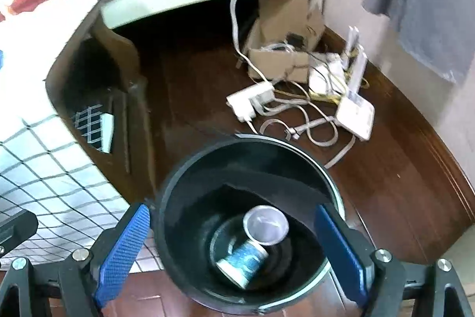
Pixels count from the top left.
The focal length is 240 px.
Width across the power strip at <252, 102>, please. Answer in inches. Approximately 3.1 in.
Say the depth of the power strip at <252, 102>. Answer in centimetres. Approximately 67.5 cm.
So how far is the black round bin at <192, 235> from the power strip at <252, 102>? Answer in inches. Approximately 16.2 in.
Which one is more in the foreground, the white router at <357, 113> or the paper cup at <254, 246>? The paper cup.
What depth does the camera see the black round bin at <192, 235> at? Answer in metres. Approximately 0.406 m.
